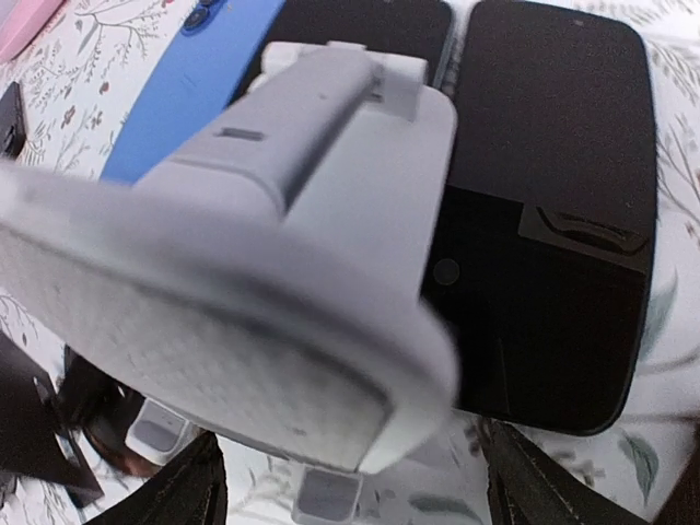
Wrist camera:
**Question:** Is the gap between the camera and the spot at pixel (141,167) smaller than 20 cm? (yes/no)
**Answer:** Yes

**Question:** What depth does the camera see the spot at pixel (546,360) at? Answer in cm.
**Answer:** 9.3

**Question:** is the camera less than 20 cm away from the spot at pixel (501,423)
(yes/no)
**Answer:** Yes

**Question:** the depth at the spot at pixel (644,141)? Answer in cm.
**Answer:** 9.4

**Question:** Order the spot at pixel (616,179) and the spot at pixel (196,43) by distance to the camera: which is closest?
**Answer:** spot at pixel (616,179)

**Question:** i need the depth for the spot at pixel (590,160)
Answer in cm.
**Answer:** 9.6

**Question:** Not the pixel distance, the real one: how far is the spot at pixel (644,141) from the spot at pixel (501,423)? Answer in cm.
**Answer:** 10.2

